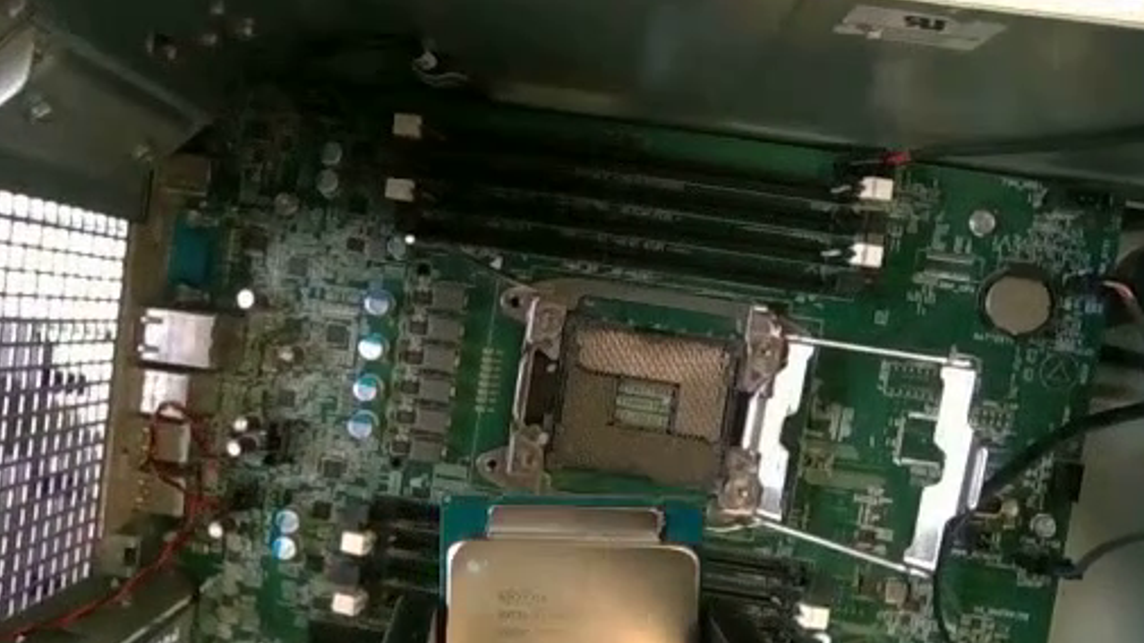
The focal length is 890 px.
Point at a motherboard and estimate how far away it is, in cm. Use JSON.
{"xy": [429, 304], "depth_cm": 30.4}
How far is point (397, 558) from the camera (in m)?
0.305
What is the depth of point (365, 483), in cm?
31.0
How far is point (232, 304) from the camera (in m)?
0.310
